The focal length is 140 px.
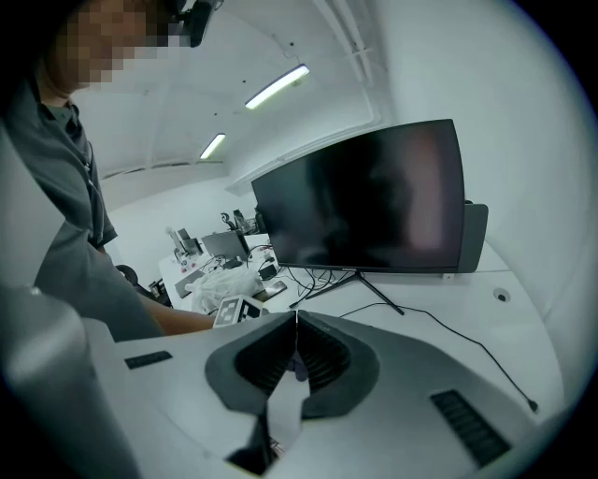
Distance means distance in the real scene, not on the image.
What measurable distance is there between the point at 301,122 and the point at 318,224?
3430 mm

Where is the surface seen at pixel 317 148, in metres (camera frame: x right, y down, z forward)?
(0.412, -2.058, 2.801)

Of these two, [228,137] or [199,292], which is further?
[228,137]

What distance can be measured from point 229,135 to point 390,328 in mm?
4760

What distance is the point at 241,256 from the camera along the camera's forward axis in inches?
40.07

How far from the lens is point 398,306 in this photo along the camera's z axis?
1.148 ft

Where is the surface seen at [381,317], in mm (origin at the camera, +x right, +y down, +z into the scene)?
(238, 220, 342)

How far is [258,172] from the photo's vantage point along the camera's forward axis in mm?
3919

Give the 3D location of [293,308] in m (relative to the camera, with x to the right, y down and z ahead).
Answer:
(-0.018, 0.247, 0.487)

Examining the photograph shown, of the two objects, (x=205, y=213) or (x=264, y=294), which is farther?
(x=205, y=213)

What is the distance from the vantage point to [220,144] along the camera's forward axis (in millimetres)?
3431

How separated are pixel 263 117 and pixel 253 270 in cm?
398.8

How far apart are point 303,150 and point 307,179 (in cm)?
320.6

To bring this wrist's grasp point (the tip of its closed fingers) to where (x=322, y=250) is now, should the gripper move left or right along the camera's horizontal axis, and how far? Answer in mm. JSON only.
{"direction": "right", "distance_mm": 85}

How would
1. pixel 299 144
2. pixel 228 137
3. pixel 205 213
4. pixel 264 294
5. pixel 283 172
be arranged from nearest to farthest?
pixel 283 172 < pixel 264 294 < pixel 299 144 < pixel 228 137 < pixel 205 213

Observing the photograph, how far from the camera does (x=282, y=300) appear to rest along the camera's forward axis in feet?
1.774

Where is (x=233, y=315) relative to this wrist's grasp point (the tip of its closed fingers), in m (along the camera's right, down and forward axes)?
(-0.108, 0.078, 0.111)

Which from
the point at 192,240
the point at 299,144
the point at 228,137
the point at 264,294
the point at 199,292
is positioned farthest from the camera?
the point at 228,137

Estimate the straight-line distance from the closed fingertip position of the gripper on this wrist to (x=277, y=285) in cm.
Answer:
55.7

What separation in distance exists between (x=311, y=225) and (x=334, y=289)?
261 millimetres

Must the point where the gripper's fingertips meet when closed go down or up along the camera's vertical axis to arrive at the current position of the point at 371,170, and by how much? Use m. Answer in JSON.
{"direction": "up", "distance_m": 0.216}

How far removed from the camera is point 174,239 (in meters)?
1.819

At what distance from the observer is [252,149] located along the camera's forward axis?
11.683 ft

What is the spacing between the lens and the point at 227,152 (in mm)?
4031

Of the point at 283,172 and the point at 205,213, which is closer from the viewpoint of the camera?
the point at 283,172

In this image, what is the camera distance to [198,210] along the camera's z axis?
3.718 metres

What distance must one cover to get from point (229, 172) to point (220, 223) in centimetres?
187.4
